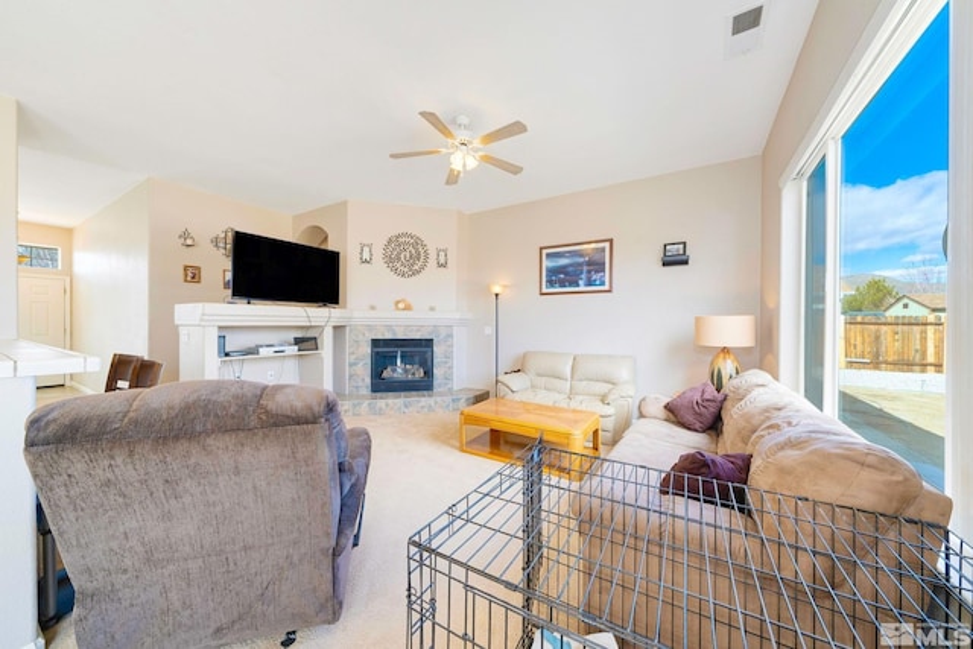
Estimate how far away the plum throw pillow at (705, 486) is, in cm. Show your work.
Edge pixels: (661, 479), (747, 485)
True span ≈ 31.3 cm
Span in the image = √((747 − 661)² + (485 − 479)²) = 86 px
Focal length ≈ 350 px
Distance = focal length × true span / span in the image = 350 × 31.3 / 86 = 127.4 cm
